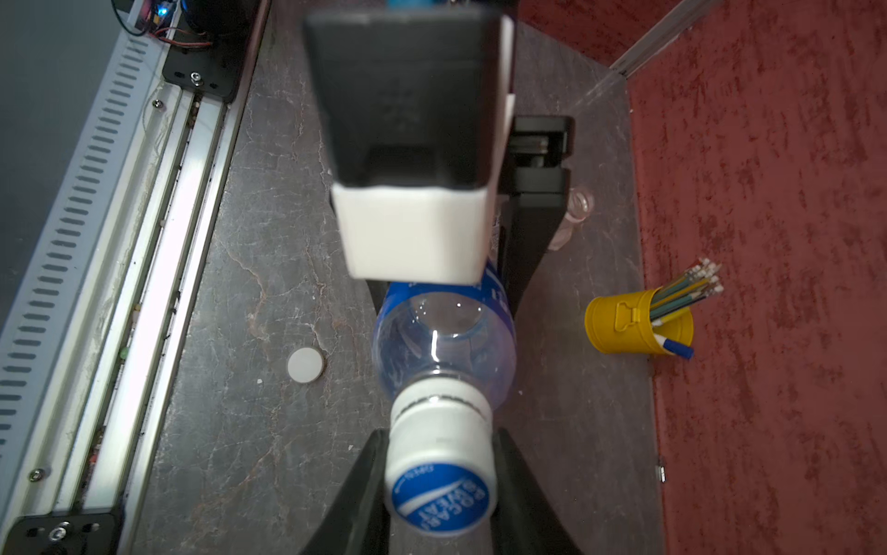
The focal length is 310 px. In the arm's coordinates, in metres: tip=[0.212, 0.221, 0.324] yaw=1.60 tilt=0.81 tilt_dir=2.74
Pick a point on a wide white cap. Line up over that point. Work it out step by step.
Wide white cap: at (439, 463)
Going straight down, the gripper lands at: (440, 449)
Offset right in the picture ≈ -0.011 m
Offset up in the picture ≈ 0.003 m
Picture right, in the arm's axes = (cos(yaw), sin(yaw)) = (cos(1.60), sin(1.60)) = (-0.029, 1.000)
Picture up, in the arm's axes = (-sin(yaw), cos(yaw)) = (-1.000, -0.029)
Move = offset right × picture right + offset up × picture up = -0.011 × (-0.029, 1.000) + 0.003 × (-1.000, -0.029) = (-0.003, -0.011) m
New position = tip + move = (0.212, 0.221) + (-0.003, -0.011) = (0.209, 0.210) m
Distance to move = √((-0.003)² + (-0.011)²) = 0.011 m
Lined up before moving (within 0.02 m)? 0.011 < 0.02, so yes
